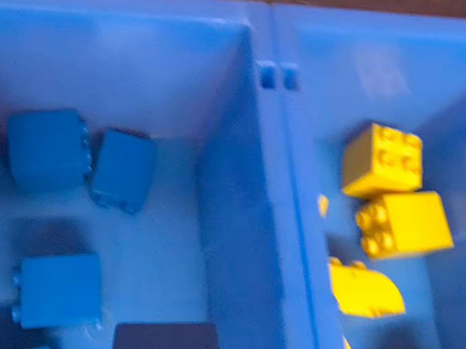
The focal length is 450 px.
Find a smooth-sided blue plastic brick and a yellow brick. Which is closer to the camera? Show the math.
Smooth-sided blue plastic brick: at (60, 283), depth ≈ 23.1 cm
Yellow brick: at (382, 154), depth ≈ 27.0 cm
Depths: 23.1 < 27.0
Closer: smooth-sided blue plastic brick
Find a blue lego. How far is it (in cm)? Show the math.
Position in the image: (47, 134)
Edges: (8, 154), (89, 147)
Size in the image = √((89 − 8)² + (154 − 147)²) = 81 px
Physical size ≈ 4.3 cm
Distance = focal length × physical size / size in the image = 450 × 4.3 / 81 = 23.9 cm
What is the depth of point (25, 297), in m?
0.226
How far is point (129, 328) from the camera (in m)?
0.084
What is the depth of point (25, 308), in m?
0.225
